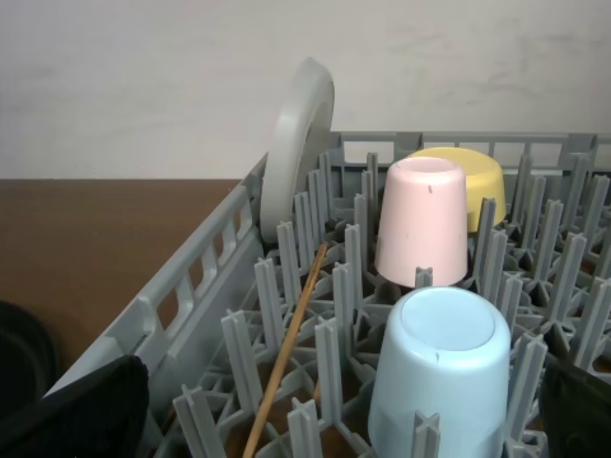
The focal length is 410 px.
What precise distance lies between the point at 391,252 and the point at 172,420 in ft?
0.616

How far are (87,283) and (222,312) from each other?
0.204m

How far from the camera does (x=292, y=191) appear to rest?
1.163ft

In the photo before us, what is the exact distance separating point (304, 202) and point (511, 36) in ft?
1.150

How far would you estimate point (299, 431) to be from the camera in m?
0.177

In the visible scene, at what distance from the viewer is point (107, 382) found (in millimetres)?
83

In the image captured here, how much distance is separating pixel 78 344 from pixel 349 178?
332 mm

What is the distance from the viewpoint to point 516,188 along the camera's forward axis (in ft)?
1.459

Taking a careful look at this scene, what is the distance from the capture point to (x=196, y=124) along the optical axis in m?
0.634

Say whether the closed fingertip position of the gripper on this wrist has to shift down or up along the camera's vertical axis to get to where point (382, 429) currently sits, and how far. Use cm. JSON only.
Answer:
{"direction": "down", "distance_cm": 6.7}

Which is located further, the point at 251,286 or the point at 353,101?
the point at 353,101

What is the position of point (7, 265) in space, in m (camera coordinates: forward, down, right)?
(0.497, 0.041, -0.338)

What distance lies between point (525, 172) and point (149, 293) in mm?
399

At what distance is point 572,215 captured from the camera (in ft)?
1.413

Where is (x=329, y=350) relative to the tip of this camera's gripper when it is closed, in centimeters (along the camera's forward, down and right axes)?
(13.0, 3.1, 0.5)

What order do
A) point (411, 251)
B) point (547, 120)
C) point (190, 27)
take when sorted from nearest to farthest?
point (411, 251) → point (547, 120) → point (190, 27)

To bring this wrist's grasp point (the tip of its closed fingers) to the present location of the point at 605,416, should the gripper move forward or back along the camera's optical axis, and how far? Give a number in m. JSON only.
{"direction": "back", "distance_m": 0.027}

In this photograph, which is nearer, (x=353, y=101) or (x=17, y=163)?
(x=353, y=101)

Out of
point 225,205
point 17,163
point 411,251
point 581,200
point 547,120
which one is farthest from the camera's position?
point 17,163

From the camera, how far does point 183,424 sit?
19.6 centimetres

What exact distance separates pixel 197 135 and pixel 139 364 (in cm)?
58.7

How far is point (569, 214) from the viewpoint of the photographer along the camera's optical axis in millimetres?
430

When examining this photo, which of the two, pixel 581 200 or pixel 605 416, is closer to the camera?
pixel 605 416

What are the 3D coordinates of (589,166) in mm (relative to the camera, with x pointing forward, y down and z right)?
(437, -71, 321)

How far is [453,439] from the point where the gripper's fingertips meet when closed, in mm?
126

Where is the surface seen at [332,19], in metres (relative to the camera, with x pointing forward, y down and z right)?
(0.524, -0.268, 0.036)

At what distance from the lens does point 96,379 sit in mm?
82
